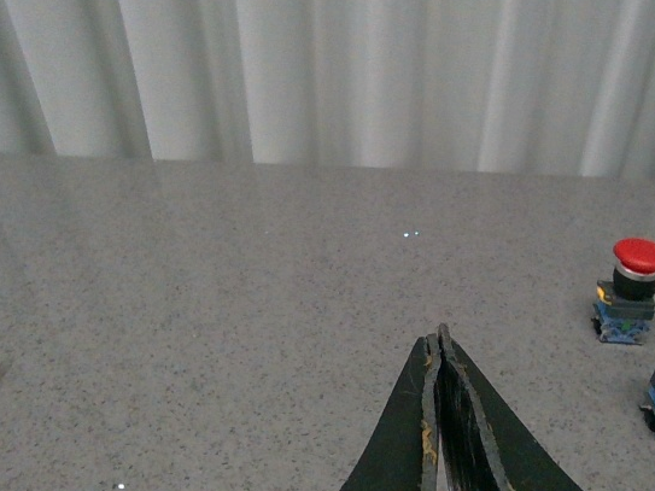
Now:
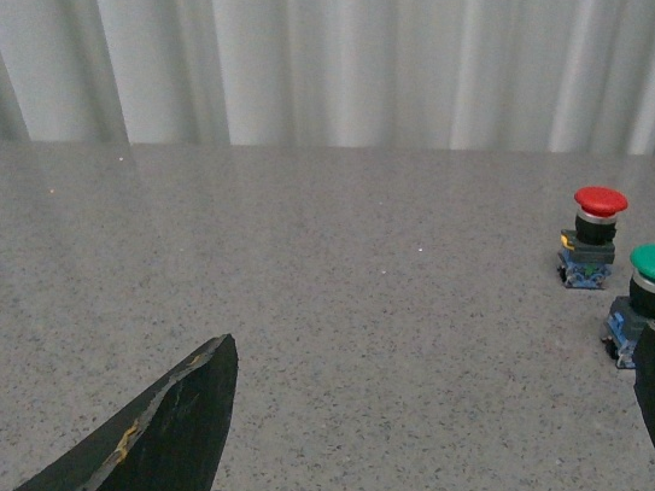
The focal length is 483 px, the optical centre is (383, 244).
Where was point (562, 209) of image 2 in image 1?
[596, 245]
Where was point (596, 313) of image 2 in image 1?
[633, 373]
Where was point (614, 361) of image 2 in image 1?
[654, 434]
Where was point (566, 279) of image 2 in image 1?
[601, 332]
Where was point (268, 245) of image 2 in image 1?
[291, 283]
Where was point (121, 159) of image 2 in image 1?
[144, 178]
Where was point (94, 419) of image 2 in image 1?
[114, 486]
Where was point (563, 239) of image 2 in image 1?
[600, 291]
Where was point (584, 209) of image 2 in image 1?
[624, 264]
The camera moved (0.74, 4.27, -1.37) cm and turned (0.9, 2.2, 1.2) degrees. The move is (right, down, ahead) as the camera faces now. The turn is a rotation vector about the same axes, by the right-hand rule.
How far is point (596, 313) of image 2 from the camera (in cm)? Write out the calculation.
Same point in image 1: (633, 373)
Lens distortion: small
With the camera's turn undone = (633, 373) rotated by (-0.9, -2.2, -1.2) degrees = (614, 374)
Parallax in y = 374 - 313 = 61 px
Pixels from centre = 374 - 244 = 130 px
Depth = (focal length * move down - pixels from centre * move ahead) / parallax = (483 * 4.27 - 130 * (-1.37)) / 61 = (2062.41 - (-178.1)) / 61 = 2240.51 / 61 = 36.7 cm
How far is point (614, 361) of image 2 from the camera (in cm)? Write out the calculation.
Same point in image 1: (654, 434)
Lens distortion: small
With the camera's turn undone = (654, 434) rotated by (-0.9, -2.2, -1.2) degrees = (636, 433)
Parallax in y = 433 - 361 = 72 px
Pixels from centre = 433 - 244 = 189 px
Depth = (focal length * move down - pixels from centre * move ahead) / parallax = (483 * 4.27 - 189 * (-1.37)) / 72 = (2062.41 - (-258.93)) / 72 = 2321.34 / 72 = 32.2 cm
